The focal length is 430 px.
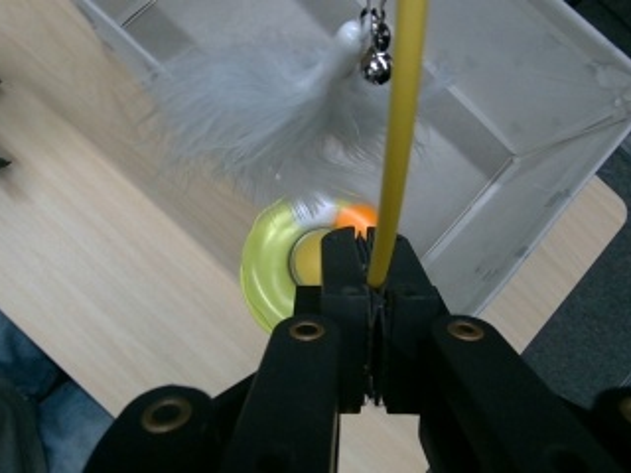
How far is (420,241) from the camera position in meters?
0.507

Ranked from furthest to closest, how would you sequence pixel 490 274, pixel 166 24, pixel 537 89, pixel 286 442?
1. pixel 166 24
2. pixel 537 89
3. pixel 490 274
4. pixel 286 442

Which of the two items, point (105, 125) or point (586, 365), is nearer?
point (105, 125)

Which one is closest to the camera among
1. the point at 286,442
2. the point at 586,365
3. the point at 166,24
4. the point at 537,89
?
the point at 286,442

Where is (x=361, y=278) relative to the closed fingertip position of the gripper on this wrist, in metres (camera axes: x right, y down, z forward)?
(-0.001, 0.002, -0.022)

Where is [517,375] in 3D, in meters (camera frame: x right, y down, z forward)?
(0.029, 0.020, 0.061)

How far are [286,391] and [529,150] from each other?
52.4 cm

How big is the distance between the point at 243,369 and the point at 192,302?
9.5 cm

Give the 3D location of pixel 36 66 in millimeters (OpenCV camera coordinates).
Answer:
(-325, -199, 502)

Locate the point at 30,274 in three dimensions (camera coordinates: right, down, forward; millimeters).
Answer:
(-314, 42, 475)

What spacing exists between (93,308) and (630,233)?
136.4cm

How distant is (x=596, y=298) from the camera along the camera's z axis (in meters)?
1.179

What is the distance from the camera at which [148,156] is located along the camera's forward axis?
19.61 inches

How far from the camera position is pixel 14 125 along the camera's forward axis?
0.493 meters

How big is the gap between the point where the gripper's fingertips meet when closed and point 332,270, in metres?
0.020

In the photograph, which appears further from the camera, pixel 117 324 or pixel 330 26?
pixel 330 26

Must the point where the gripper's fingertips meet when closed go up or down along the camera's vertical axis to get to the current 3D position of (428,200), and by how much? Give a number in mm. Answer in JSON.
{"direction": "up", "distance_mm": 50}

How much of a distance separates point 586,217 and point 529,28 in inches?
10.27

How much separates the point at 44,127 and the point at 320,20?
1.143 ft

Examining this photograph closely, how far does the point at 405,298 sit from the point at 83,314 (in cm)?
48.5

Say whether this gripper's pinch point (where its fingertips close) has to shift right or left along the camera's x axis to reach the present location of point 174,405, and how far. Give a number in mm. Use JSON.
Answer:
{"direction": "left", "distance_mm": 30}

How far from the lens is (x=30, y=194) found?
19.09 inches

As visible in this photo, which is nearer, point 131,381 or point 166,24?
point 131,381

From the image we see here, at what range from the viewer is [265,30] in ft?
1.700

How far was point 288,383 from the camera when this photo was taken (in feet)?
0.202

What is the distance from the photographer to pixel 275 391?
0.060 m

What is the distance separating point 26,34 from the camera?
19.89 inches
